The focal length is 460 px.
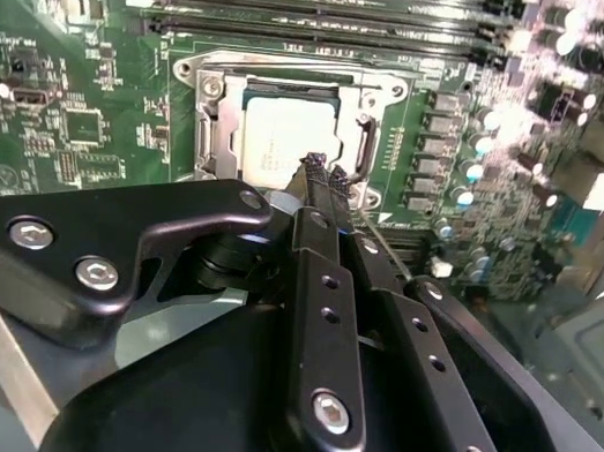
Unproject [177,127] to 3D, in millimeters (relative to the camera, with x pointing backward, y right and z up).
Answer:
(-205, -57, 45)

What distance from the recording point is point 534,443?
85mm

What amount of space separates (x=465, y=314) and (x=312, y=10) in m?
0.13

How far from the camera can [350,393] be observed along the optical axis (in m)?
0.07

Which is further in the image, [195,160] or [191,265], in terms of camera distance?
[195,160]

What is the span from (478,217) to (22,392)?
0.23 metres

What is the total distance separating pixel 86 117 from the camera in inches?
7.83

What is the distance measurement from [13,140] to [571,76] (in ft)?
0.84

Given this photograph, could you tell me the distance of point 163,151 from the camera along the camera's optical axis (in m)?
0.21

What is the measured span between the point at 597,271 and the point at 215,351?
23.0cm

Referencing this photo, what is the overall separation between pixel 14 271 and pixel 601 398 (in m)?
0.23

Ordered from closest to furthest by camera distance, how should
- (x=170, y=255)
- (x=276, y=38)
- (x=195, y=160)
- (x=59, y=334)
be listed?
(x=59, y=334), (x=170, y=255), (x=276, y=38), (x=195, y=160)

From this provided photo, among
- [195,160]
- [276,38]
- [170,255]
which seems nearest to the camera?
[170,255]

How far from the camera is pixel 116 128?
0.20 meters

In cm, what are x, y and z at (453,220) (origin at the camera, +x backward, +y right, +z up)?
(-24.5, 7.9, 0.3)

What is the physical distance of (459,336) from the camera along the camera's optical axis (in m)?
0.10

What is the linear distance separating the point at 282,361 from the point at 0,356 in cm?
4.4

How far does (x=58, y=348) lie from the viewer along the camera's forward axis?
0.07 metres

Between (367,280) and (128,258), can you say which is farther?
(367,280)

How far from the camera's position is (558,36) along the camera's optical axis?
19.3cm

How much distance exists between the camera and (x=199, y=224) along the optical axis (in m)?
0.10

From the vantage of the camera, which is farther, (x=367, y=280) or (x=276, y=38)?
(x=276, y=38)

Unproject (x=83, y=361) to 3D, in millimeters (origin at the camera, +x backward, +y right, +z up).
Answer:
(-68, -33, -21)
